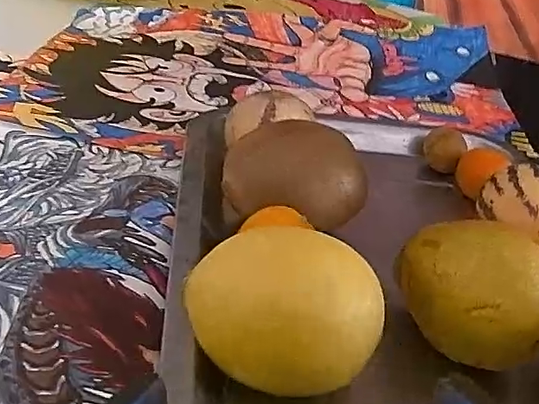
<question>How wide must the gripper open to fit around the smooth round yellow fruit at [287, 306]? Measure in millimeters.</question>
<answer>60 millimetres</answer>
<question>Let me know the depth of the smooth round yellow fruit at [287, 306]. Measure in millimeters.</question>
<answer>181 millimetres</answer>
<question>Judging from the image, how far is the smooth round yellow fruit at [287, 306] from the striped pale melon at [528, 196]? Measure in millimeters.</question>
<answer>144 millimetres</answer>
